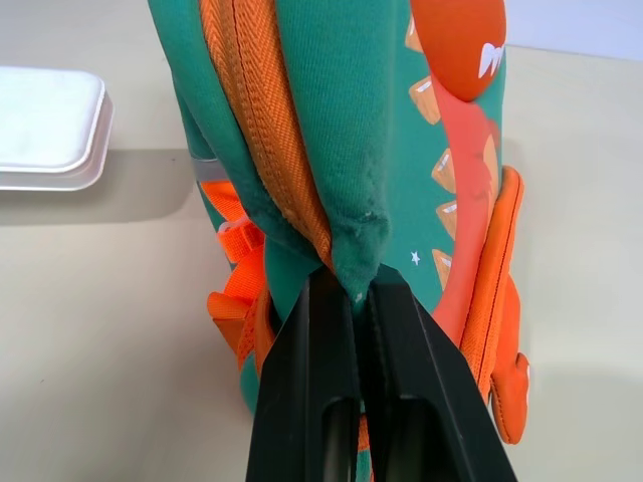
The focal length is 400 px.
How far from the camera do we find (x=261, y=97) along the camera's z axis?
7.3 cm

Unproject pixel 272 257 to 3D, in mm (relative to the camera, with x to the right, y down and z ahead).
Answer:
(-10, 4, 96)

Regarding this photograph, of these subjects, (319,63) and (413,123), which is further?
(413,123)

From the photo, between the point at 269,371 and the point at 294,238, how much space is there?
0.03 meters

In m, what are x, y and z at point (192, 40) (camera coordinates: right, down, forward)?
(-0.023, -0.038, 0.075)

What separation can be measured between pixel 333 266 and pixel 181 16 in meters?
0.06

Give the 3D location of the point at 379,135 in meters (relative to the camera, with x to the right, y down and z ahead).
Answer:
(0.012, -0.019, 0.072)

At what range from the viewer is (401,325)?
0.07 m

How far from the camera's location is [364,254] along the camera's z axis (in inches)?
2.91

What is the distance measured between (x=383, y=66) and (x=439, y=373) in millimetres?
54

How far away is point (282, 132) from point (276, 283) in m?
0.04

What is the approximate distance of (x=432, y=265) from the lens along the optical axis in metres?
0.14

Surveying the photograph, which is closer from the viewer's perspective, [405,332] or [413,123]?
[405,332]

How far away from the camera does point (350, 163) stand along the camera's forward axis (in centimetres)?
7.1

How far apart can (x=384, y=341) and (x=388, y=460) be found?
2.0 centimetres

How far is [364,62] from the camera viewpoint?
70 millimetres

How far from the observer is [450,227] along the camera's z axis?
0.501 feet

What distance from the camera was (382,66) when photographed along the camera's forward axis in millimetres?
72

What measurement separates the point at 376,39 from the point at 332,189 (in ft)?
0.09

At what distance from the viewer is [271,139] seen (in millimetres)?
74

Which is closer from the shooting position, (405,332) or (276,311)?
(405,332)
